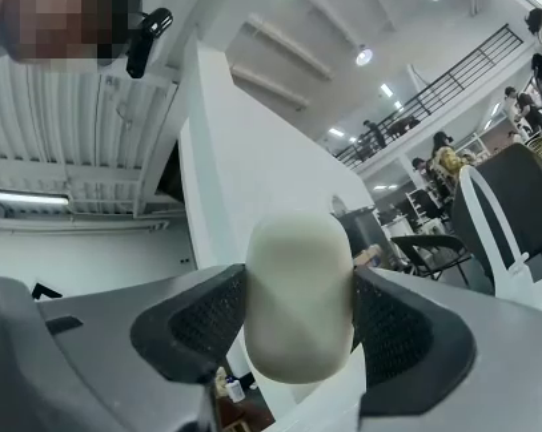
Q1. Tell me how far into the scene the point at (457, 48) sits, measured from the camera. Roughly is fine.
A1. about 2.7m

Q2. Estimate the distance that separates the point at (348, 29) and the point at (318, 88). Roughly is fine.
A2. about 2.2m

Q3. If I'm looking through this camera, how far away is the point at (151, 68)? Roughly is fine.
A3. about 1.2m

